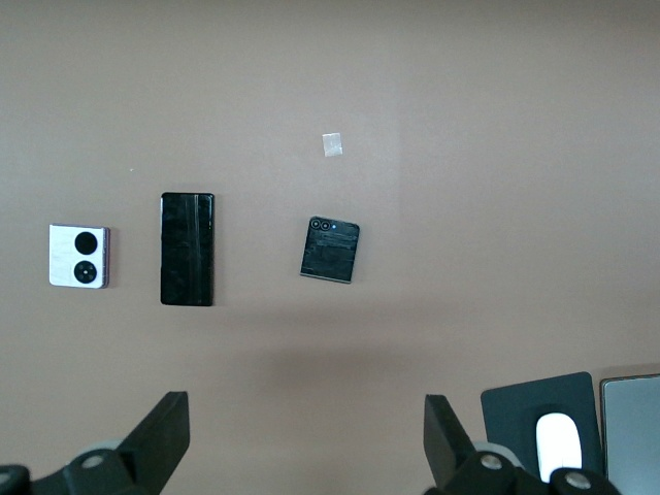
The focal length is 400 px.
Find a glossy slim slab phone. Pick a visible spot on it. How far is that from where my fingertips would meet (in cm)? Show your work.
Where the fingertips would meet: at (308, 403), depth ≈ 16.4 cm
Glossy slim slab phone: at (187, 211), depth ≈ 54.3 cm
Ahead = object depth - fingertip depth = 54.3 - 16.4 = 37.9 cm
Right of the fingertips ≈ -18.9 cm
Down from the fingertips ≈ -11.7 cm
Straight-line distance = sqrt(ahead^2 + right^2 + down^2) = sqrt(37.9^2 + (-18.9)^2 + (-11.7)^2) = 43.9 cm
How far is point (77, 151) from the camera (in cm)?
54.7
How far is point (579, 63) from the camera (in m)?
0.53
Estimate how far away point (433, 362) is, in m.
0.57
